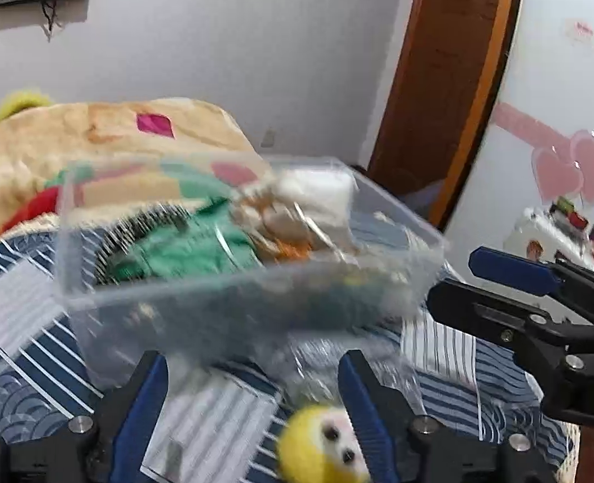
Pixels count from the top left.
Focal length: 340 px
what depth is the spot at pixel <264, 335> at
Answer: 18.9 centimetres
what depth is the spot at pixel <135, 308> at
Answer: 12.9 centimetres
what depth is the spot at pixel <16, 276> at
Answer: 19.0 centimetres
what depth is the spot at pixel <417, 0> at
Answer: 173.7 centimetres
